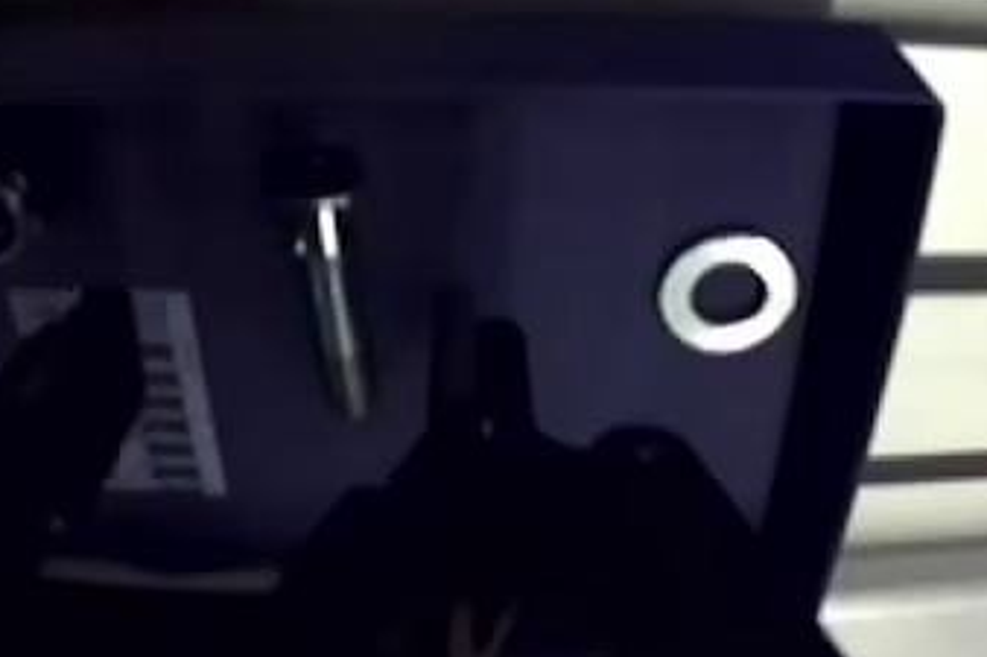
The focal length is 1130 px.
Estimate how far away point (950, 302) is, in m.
0.200
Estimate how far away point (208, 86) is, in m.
0.145
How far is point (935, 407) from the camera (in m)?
0.212
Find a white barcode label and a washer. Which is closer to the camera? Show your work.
White barcode label: pixel (170, 451), depth: about 21.0 cm
Washer: pixel (734, 249), depth: about 18.2 cm
Compare the depths: 18.2 < 21.0
Closer to the camera: washer
